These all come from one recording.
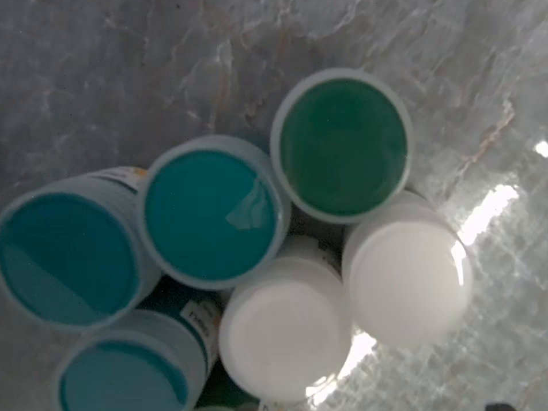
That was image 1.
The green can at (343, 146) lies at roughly 86 mm from the camera.
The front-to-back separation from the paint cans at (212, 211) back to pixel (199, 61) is 25 mm.
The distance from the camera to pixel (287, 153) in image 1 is 89 mm.
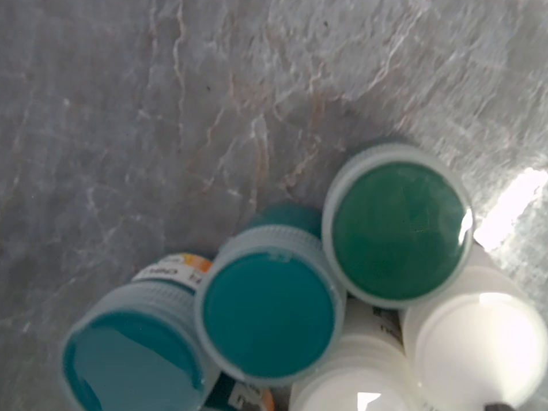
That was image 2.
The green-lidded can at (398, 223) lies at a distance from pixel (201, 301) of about 46 mm.
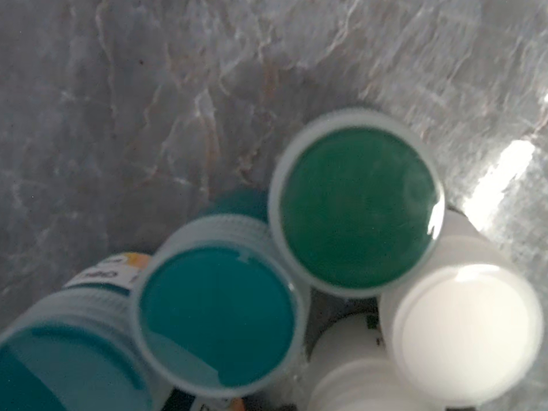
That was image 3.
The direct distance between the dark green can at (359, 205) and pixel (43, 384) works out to 70 mm.
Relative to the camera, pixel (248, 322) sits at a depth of 78 mm.
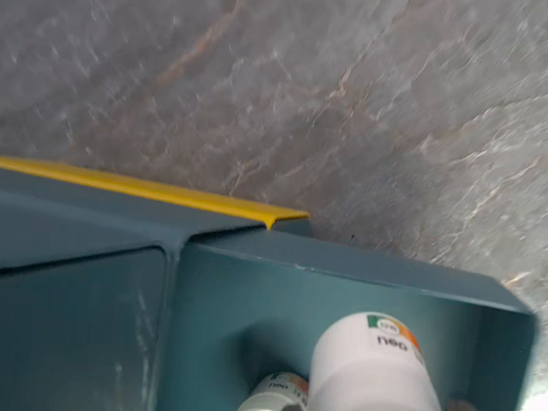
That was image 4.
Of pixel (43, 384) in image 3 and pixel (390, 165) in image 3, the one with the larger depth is pixel (43, 384) in image 3.
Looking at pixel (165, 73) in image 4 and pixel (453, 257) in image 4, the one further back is pixel (165, 73) in image 4.
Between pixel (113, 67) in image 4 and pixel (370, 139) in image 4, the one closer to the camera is pixel (370, 139) in image 4.
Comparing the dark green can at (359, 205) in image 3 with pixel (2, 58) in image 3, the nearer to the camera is the dark green can at (359, 205) in image 3.
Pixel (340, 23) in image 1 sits 111 mm from the camera.
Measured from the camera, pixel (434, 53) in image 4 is 238 mm away.
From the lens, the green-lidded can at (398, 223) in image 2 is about 78 mm away.
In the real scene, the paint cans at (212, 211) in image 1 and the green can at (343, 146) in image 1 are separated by 33 mm, point to point.
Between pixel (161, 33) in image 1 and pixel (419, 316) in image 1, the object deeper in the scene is pixel (161, 33) in image 1.
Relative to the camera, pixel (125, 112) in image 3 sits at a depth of 105 mm.
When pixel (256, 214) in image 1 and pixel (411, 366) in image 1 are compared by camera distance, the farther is pixel (411, 366) in image 1.
